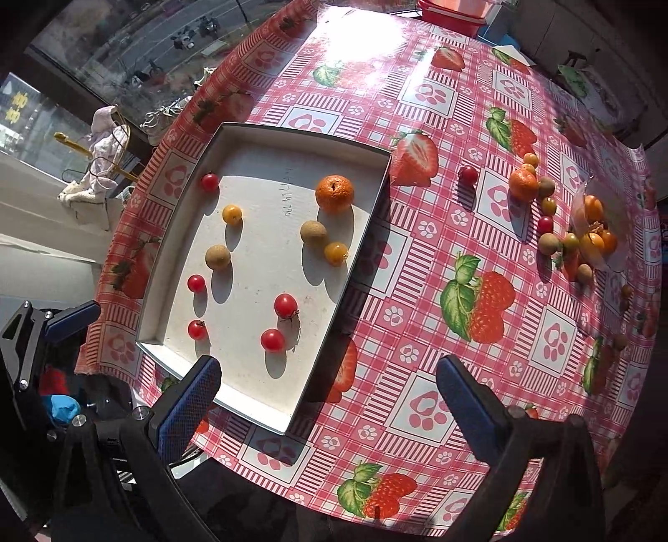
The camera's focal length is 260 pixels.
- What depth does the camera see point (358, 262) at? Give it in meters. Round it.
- Approx. 0.25 meters
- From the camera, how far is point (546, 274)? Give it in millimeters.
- Approx. 219 millimeters
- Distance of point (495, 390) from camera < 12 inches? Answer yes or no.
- Yes
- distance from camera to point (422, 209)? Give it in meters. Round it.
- Approx. 0.25 meters
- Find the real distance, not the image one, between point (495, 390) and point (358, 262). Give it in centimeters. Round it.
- Approx. 21 centimeters
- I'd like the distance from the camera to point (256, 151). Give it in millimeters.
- Approx. 271 millimeters
